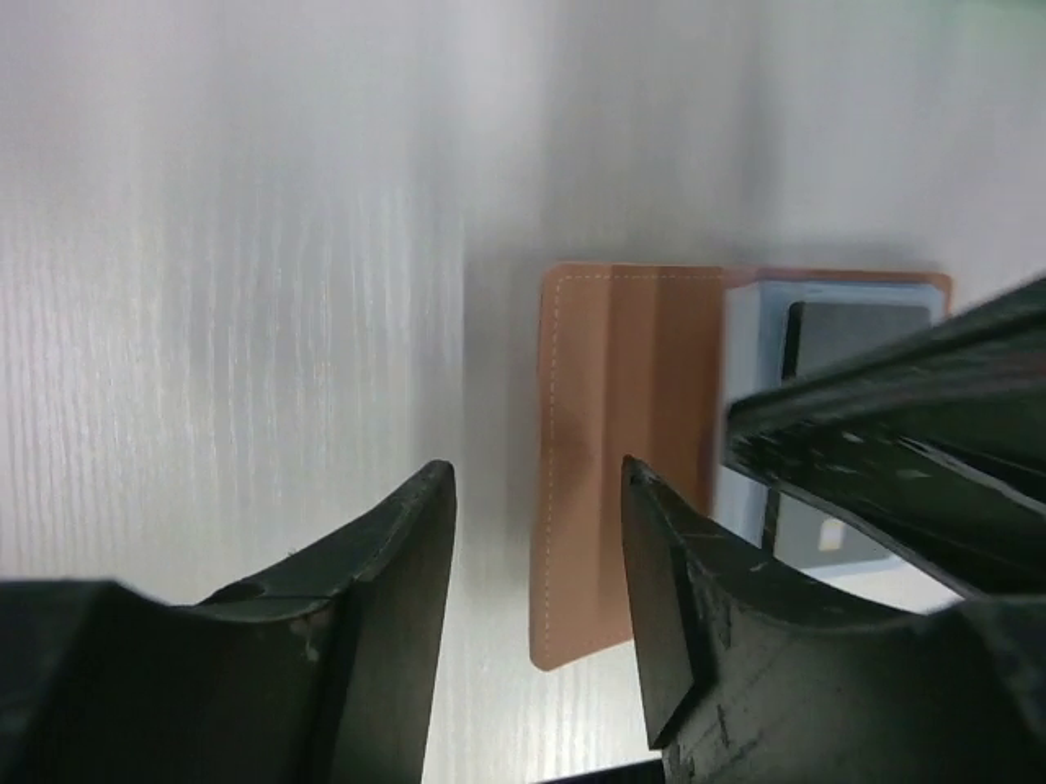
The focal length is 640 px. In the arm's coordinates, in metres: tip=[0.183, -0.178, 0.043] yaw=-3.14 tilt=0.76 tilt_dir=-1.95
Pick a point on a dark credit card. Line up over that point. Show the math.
Dark credit card: pixel (853, 332)
Spot straight below the gripper: (499, 443)
Offset right in the picture ≈ 0.111 m
Offset up in the picture ≈ 0.029 m
Picture right, in the arm's axes = (cos(yaw), sin(yaw)) = (cos(-3.14), sin(-3.14)) = (-1.000, -0.002)
Picture up, in the arm's axes = (-sin(yaw), cos(yaw)) = (0.002, -1.000)
Move = offset right × picture right + offset up × picture up = 0.111 × (-1.000, -0.002) + 0.029 × (0.002, -1.000) = (-0.111, -0.029) m
Goal = tip + move = (0.183, -0.178) + (-0.111, -0.029) = (0.072, -0.207) m
Distance to move = √((-0.111)² + (-0.029)²) = 0.115 m
Lined up before moving (within 0.02 m)? 0.115 ≥ 0.02, so no
